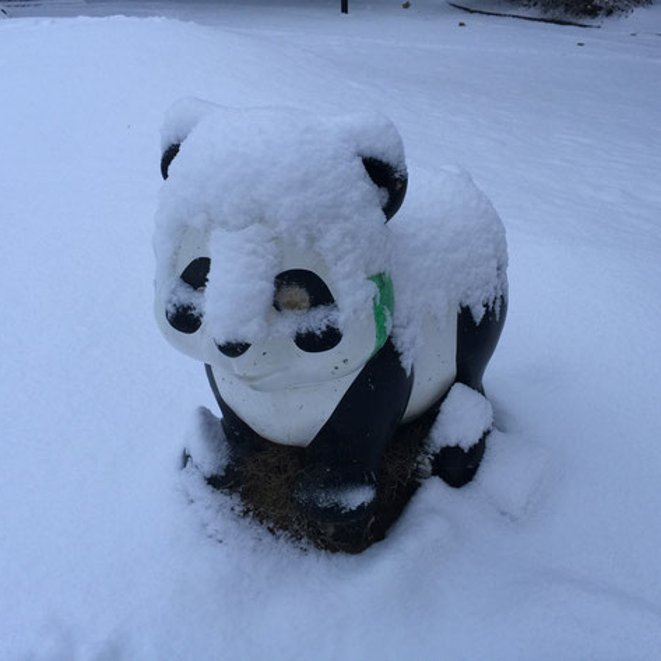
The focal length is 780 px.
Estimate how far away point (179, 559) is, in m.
1.770
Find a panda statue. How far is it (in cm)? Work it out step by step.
Pixel: (326, 296)
Edge pixels: (225, 108), (456, 485)
Span in pixels = sqrt((456 - 225)^2 + (485 - 108)^2) = 442 px
Physical span ≈ 80.0 cm
Depth = focal length * physical span / span in pixels = 780 * 80.0 / 442 = 141.2 cm
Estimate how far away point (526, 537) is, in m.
1.861
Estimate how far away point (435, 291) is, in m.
1.650
